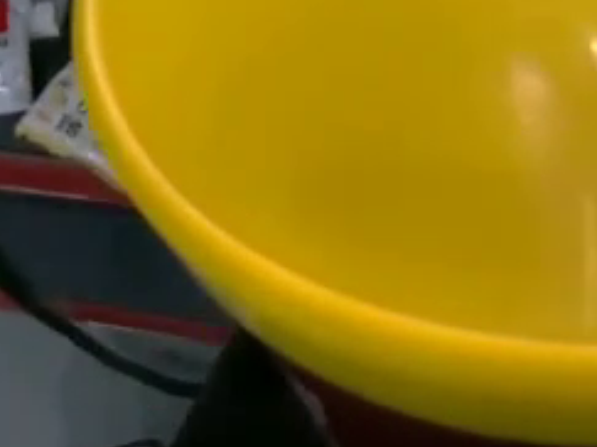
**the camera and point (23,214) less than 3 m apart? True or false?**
True

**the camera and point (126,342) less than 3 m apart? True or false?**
True

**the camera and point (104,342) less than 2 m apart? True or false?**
True

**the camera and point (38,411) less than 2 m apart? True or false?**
True

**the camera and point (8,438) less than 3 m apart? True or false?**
True

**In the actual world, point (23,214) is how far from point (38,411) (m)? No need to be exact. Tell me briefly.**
0.3 m

